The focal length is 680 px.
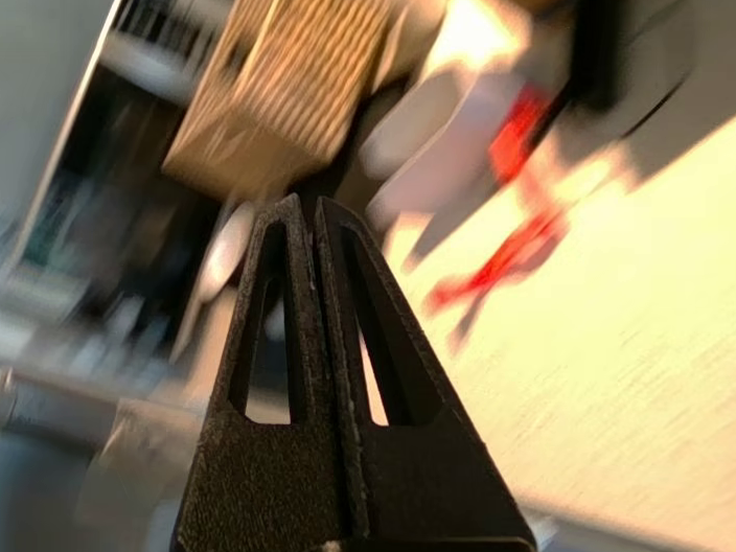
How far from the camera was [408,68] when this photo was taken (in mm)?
772

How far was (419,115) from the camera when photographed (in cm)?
62.2

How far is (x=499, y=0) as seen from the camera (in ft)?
1.832

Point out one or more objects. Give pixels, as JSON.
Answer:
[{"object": "thin red ribbon", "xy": [512, 249]}]

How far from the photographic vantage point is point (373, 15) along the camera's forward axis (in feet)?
2.825

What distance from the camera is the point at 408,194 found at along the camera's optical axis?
59.5 cm

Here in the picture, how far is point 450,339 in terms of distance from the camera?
1.771 ft

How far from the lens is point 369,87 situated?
849 mm

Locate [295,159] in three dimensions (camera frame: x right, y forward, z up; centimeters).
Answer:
(-9.3, 84.7, 14.8)

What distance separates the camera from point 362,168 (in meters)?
0.775

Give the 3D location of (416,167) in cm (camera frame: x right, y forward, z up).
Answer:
(3.8, 57.4, 9.1)
